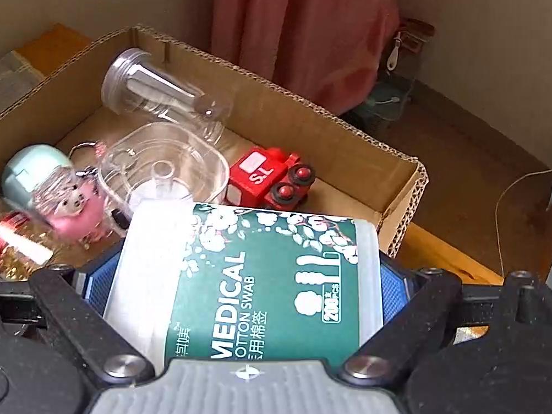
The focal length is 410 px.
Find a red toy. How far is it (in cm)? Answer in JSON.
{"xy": [265, 178], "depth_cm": 26.7}
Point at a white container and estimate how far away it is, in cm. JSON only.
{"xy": [207, 280], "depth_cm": 10.0}
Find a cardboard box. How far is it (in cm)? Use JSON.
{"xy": [366, 181], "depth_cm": 28.4}
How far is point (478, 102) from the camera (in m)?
1.111
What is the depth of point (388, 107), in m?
0.973
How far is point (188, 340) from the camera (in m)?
0.090
